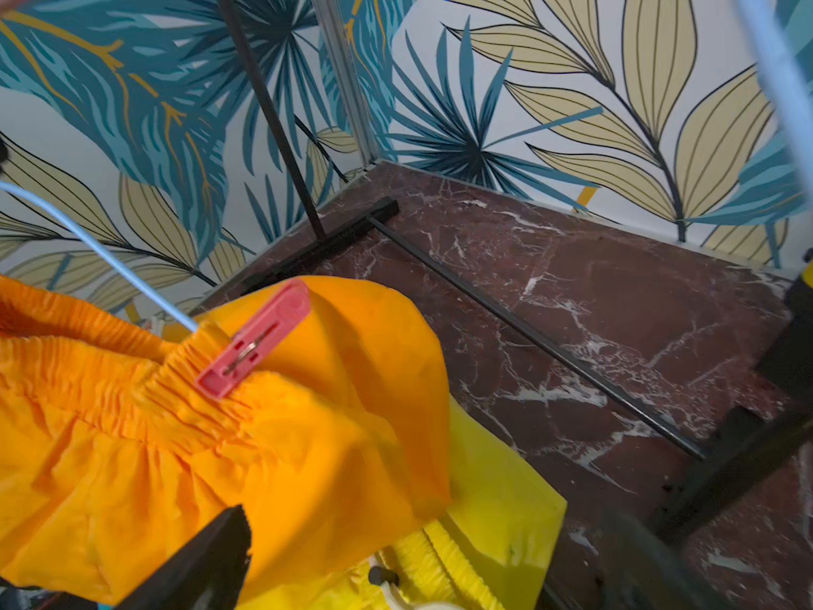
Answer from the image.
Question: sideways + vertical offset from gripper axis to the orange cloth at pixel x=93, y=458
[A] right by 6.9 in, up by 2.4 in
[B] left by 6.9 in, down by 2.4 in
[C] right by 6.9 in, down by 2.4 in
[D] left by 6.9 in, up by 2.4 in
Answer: [B] left by 6.9 in, down by 2.4 in

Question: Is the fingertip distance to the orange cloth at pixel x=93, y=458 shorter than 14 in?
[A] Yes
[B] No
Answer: [A] Yes

